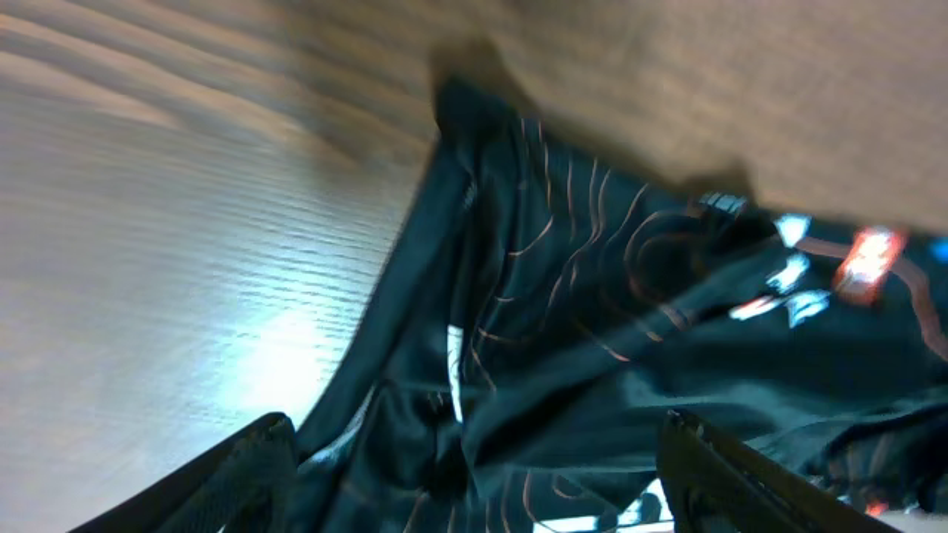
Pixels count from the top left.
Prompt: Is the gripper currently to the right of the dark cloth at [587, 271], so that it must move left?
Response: nope

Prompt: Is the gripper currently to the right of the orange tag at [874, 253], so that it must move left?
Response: nope

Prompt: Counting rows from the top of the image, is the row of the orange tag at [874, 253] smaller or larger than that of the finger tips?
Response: smaller

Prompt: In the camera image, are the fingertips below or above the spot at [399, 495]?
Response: above

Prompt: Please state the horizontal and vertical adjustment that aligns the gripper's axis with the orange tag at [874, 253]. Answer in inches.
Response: right by 7.7 / down by 1.0

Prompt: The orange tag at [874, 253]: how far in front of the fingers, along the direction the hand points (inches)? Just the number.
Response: 5.7

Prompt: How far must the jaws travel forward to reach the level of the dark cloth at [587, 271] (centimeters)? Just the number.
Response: 9.1

